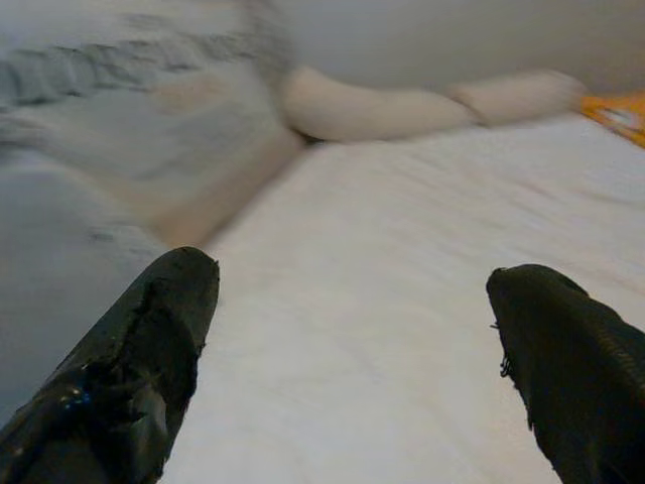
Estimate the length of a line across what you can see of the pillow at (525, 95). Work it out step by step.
Actual size: about 28.3 cm
Endpoints: (467, 107), (582, 84)
Size in pixels = sqrt((582 - 467)^2 + (107 - 84)^2) = 117 px
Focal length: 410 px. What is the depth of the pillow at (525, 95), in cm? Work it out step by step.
Depth = focal length * actual size / size in pixels = 410 * 28.3 / 117 = 99.2 cm
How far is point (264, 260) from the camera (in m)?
0.570
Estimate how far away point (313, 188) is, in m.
0.828
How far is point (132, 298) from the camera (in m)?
0.072
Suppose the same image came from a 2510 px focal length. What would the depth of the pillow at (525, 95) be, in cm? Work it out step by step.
Depth = focal length * actual size / size in pixels = 2510 * 28.3 / 117 = 607.1 cm
